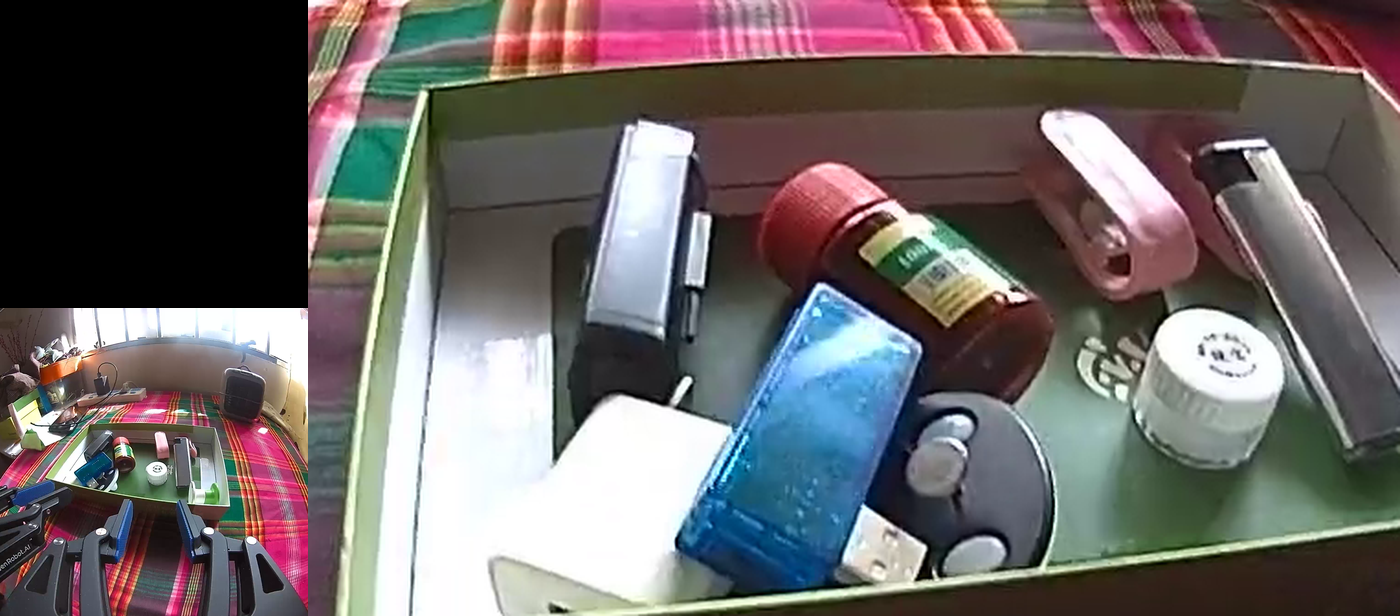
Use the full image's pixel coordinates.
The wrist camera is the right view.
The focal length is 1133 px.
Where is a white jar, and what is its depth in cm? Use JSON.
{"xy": [1212, 391], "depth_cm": 20.1}
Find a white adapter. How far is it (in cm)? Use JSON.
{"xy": [603, 526], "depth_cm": 16.8}
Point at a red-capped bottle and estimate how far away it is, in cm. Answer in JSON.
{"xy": [915, 279], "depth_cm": 19.9}
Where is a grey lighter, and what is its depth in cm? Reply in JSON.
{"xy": [1312, 298], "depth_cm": 22.2}
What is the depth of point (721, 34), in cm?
32.4
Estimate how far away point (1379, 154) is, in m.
0.264
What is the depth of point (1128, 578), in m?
0.154
